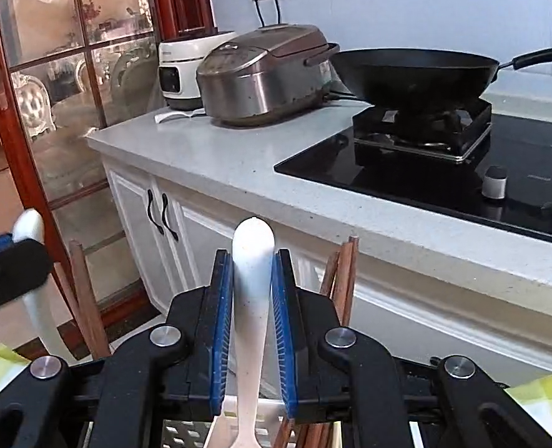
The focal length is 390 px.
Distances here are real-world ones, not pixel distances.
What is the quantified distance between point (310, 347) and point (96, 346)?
17.4 centimetres

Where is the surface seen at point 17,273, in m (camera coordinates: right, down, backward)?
(-0.087, 0.020, -0.109)

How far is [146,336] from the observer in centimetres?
8.1

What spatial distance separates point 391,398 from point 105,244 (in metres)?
1.548

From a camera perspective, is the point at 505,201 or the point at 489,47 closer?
the point at 505,201

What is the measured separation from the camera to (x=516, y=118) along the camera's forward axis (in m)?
0.689

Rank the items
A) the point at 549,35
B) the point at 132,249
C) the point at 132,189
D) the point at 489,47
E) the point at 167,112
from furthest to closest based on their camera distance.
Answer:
the point at 132,249, the point at 167,112, the point at 132,189, the point at 489,47, the point at 549,35

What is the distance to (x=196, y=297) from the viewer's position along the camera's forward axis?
0.101 metres

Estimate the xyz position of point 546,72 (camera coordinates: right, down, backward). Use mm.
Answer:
(622, -311, -662)

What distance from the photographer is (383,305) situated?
0.530m

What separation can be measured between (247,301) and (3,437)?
3.36 inches

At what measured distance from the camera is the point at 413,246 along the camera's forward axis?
0.411 meters

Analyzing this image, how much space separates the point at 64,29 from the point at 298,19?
0.810 m

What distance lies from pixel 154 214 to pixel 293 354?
945mm

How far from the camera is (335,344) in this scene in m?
0.083

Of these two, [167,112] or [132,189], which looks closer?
[132,189]

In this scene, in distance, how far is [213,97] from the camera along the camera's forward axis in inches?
35.02

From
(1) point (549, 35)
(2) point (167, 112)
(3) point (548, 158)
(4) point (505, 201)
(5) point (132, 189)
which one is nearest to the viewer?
(4) point (505, 201)

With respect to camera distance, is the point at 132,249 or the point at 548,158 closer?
the point at 548,158

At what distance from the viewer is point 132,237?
48.52 inches

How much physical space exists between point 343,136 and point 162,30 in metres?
0.985

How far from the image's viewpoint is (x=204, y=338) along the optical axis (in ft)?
0.278

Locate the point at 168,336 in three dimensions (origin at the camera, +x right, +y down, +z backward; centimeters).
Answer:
(-2.3, 2.6, -8.2)
